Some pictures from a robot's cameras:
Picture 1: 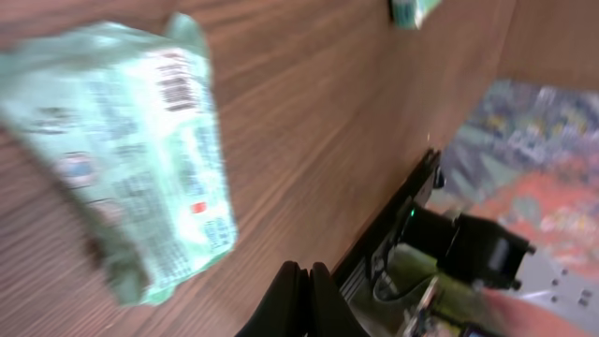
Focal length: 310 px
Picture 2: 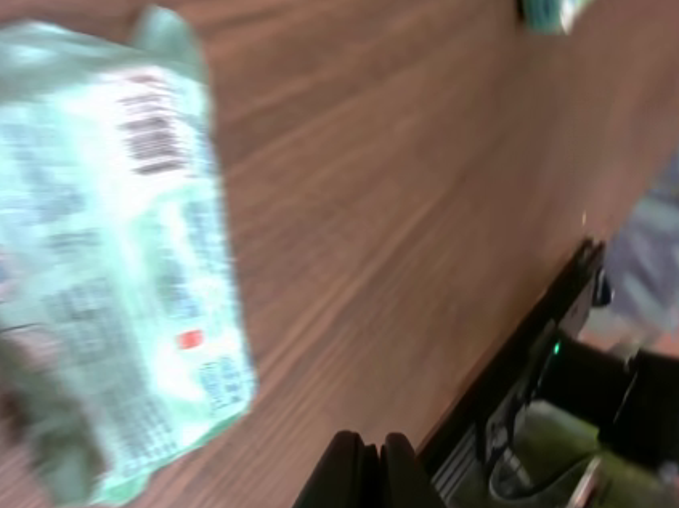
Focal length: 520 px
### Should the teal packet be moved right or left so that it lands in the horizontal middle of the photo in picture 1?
right

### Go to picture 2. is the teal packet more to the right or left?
left

